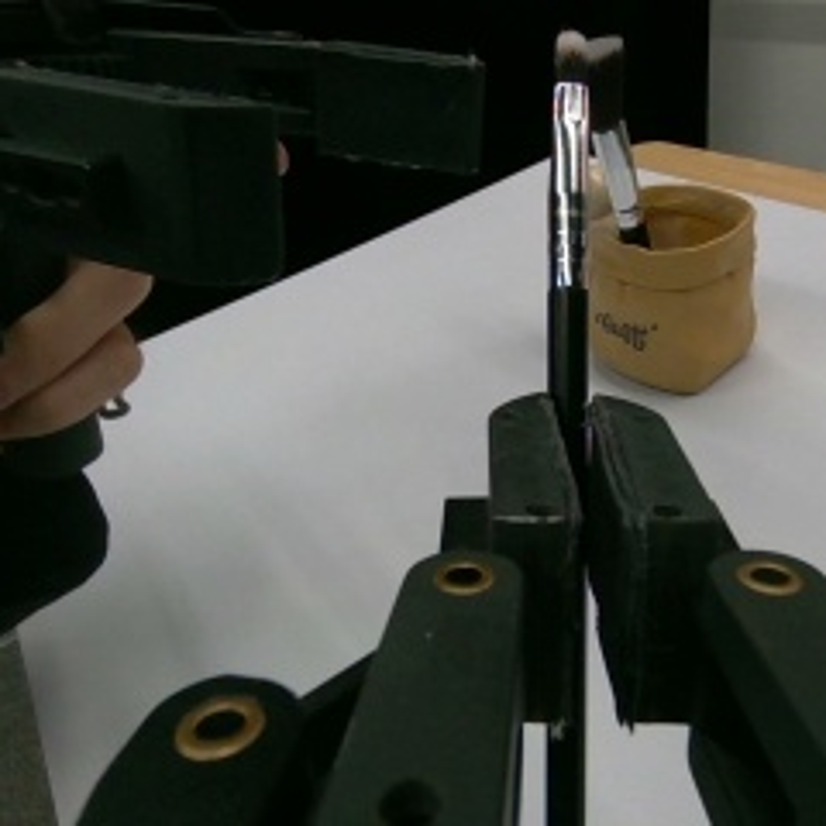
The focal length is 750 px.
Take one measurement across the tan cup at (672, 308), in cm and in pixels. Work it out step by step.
Real size: about 10.4 cm
Edges: (672, 184), (672, 390)
Size in the image = 390 - 184 = 206 px
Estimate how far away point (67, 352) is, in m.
0.167
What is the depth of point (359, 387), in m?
0.419
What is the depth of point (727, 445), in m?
0.327
